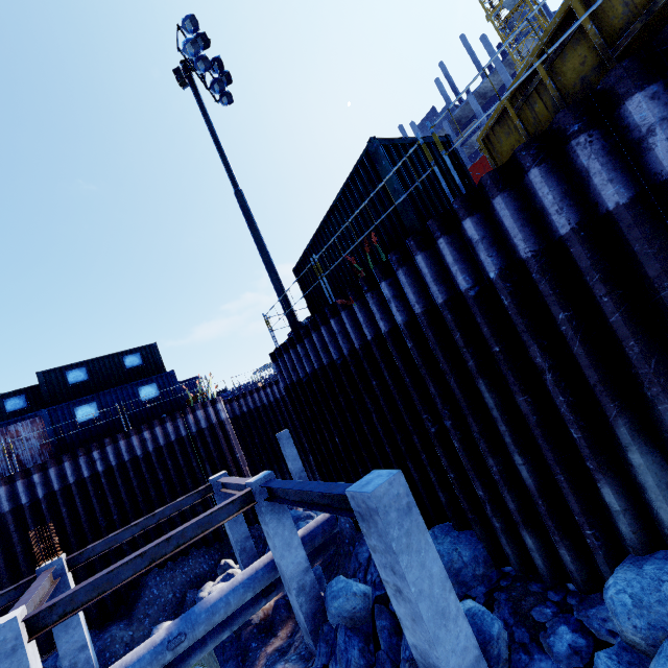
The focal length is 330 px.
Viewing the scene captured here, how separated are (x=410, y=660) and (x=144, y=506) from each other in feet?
44.4

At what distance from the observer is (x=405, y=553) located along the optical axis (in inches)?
167

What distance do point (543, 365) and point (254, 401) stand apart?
2058 centimetres

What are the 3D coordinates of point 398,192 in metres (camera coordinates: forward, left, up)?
(6.84, -1.31, 2.90)

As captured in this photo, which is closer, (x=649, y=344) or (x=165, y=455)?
(x=649, y=344)

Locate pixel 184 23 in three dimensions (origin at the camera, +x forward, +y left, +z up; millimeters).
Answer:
(11125, 4989, 10343)

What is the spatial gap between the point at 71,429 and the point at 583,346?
20.6 m

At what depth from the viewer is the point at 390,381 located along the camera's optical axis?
7016 mm

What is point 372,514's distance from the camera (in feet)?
14.3

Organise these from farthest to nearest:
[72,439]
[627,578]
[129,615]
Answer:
[72,439], [129,615], [627,578]

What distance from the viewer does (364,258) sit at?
8445 millimetres

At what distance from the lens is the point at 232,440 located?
17484mm

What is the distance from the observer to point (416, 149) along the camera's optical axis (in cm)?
757

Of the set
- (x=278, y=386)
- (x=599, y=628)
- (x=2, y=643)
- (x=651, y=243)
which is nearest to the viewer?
(x=651, y=243)

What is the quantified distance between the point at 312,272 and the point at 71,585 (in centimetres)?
1172

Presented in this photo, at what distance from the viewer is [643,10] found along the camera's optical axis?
384 centimetres

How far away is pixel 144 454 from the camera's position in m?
15.5

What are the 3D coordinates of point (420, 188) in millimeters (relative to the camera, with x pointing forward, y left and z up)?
(7227, -1863, 3150)

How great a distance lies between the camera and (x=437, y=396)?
20.2ft

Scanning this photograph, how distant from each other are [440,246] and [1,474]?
66.3 feet

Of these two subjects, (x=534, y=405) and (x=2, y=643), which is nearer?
(x=534, y=405)

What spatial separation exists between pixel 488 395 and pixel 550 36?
5.38 metres

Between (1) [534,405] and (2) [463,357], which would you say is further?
(2) [463,357]
